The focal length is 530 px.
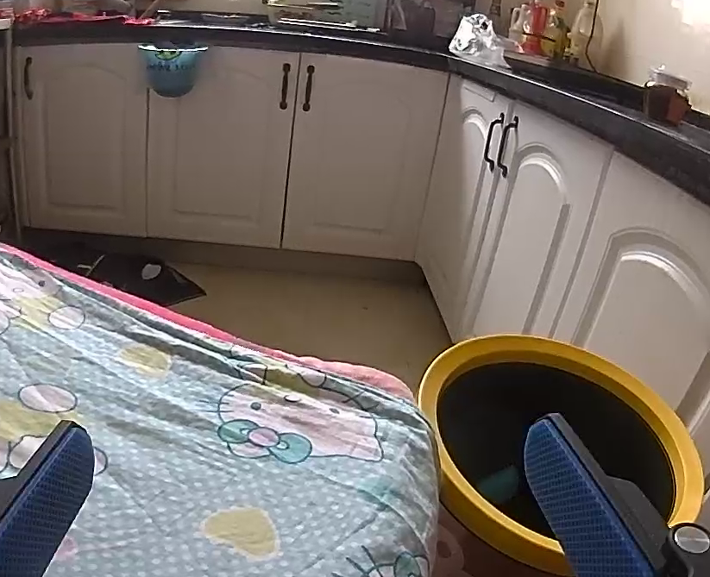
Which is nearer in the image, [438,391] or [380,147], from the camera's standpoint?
[438,391]

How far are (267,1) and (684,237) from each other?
1630mm

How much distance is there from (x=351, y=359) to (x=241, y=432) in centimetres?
103.4

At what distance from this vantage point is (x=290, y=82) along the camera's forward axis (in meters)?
1.340

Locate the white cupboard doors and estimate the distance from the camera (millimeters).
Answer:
(631, 288), 604 millimeters

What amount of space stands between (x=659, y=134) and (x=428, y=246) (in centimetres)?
104.3

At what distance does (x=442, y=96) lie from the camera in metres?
1.394

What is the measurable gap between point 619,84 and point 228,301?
1136 mm

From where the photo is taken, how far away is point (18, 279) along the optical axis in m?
0.367

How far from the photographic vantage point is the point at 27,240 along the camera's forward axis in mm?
1447

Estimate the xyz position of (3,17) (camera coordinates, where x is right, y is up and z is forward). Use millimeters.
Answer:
(-948, 757, 1089)

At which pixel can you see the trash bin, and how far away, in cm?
[476,357], 48.5 cm

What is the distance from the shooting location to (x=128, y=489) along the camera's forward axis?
9.25 inches

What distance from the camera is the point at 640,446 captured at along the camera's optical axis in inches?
17.75

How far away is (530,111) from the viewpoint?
0.916m

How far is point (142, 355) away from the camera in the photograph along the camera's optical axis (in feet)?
1.075

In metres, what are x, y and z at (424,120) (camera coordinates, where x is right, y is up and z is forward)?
(0.198, 0.466, 1.424)

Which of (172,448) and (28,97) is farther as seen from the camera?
(28,97)

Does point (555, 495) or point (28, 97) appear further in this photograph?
point (28, 97)
